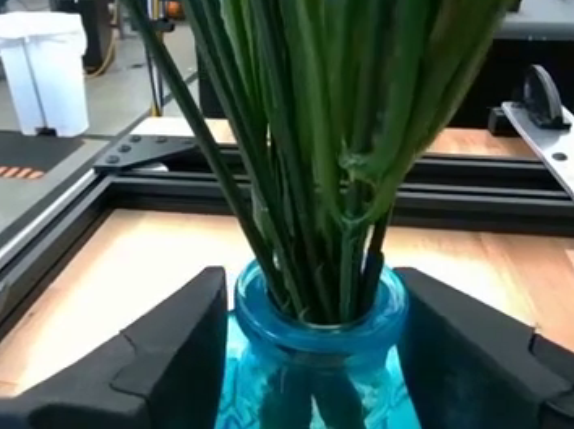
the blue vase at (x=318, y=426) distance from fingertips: 0.027 metres
